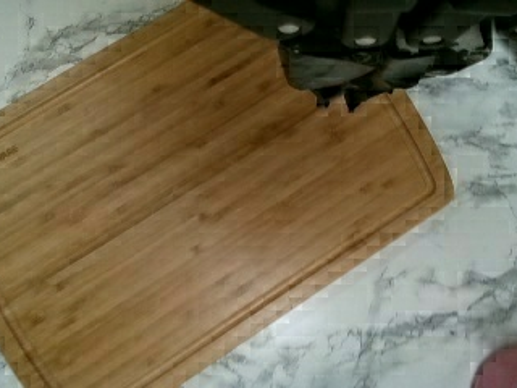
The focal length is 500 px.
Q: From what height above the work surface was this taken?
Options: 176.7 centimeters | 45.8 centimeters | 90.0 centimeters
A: 45.8 centimeters
